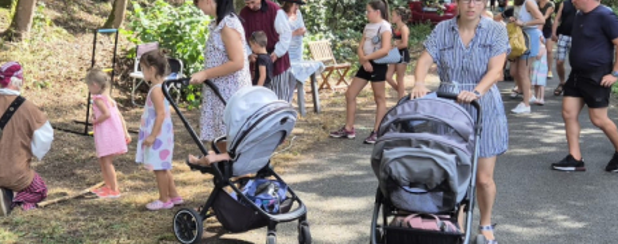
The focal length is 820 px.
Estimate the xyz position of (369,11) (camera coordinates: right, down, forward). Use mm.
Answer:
(751, -1405, 10621)

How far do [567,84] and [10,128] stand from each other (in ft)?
18.4

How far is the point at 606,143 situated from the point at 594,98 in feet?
6.78

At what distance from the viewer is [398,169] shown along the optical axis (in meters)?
4.79

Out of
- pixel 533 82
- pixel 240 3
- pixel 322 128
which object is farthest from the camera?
pixel 240 3

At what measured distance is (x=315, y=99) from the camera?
1272 cm

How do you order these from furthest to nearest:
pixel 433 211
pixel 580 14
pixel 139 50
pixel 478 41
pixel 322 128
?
pixel 322 128, pixel 580 14, pixel 139 50, pixel 478 41, pixel 433 211

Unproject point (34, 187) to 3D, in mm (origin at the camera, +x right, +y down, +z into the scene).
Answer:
(-2465, 586, 7170)

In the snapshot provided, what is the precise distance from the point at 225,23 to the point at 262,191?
5.21ft

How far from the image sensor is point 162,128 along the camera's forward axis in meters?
6.73

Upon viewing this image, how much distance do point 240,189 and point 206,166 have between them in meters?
0.30

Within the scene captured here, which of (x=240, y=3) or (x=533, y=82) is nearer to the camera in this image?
(x=533, y=82)

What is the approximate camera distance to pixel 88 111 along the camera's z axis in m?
10.2

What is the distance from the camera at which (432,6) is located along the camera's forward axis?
2273 cm

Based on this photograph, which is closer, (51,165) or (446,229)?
(446,229)

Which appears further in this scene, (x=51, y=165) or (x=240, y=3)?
(x=240, y=3)

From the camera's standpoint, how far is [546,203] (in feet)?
25.3

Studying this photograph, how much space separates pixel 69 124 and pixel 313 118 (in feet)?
11.7

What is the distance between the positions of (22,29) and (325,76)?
526 centimetres

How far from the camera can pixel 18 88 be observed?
702 centimetres

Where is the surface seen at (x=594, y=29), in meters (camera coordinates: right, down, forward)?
(2.84, -0.93, 8.62)

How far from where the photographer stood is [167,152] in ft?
22.5

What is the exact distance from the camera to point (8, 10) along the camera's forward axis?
14.3 metres
